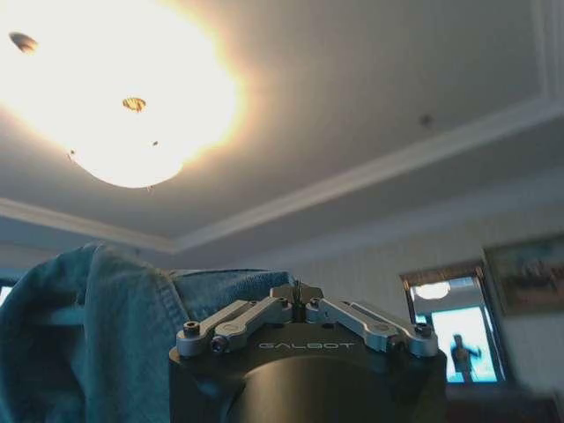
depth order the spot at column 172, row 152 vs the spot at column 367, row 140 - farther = spot at column 367, row 140
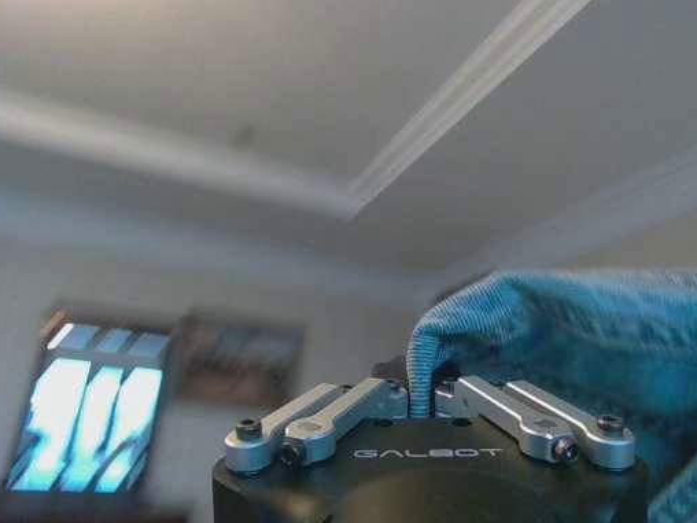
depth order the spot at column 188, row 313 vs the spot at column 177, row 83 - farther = spot at column 188, row 313
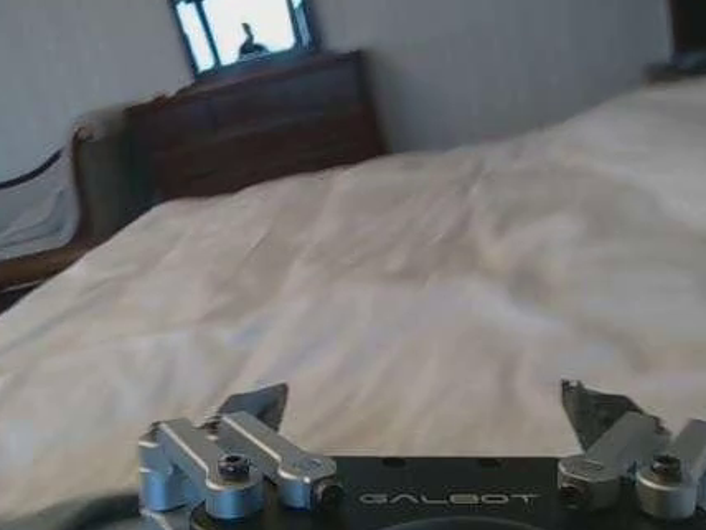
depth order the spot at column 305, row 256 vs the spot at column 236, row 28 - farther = spot at column 236, row 28
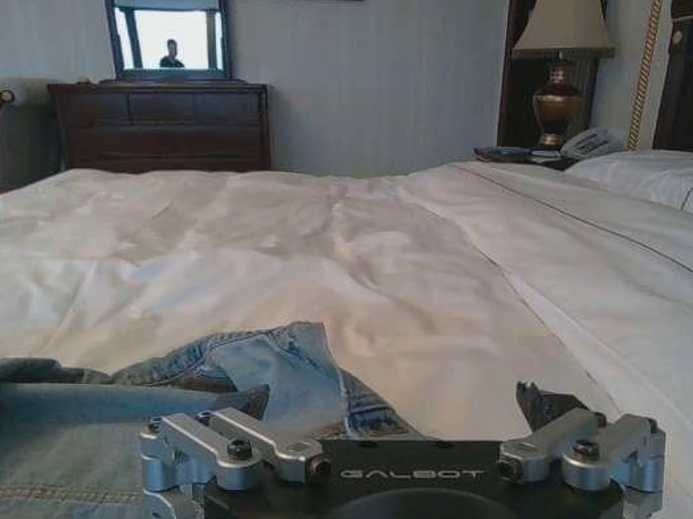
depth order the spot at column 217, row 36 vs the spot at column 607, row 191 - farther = spot at column 217, row 36
